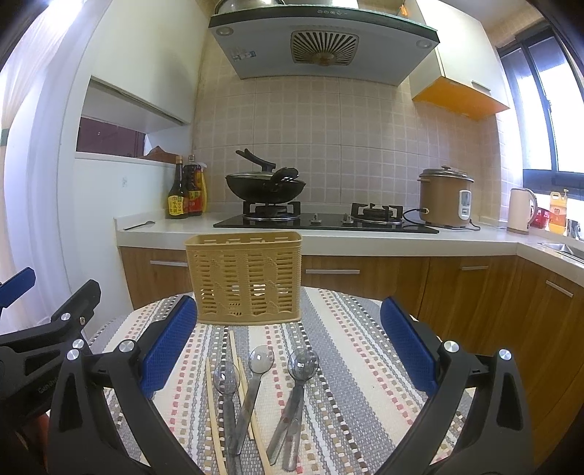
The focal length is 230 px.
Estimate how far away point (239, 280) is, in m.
0.337
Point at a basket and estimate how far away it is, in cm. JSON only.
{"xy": [244, 276], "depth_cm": 33.6}
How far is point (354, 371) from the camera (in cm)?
24.7
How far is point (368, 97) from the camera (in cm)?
99.1
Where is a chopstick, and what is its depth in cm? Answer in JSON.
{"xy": [207, 367], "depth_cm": 25.2}
